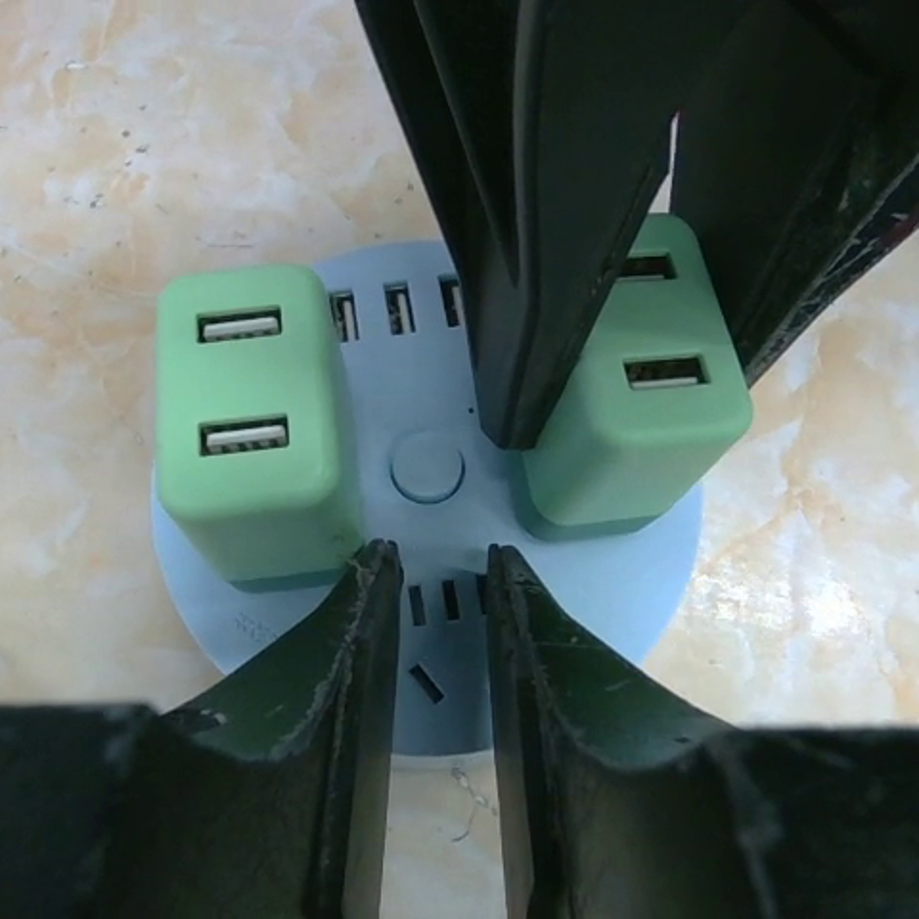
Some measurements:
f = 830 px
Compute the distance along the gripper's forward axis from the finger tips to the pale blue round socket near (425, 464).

About 0.021 meters along the axis.

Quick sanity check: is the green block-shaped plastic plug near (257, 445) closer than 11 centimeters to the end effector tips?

Yes

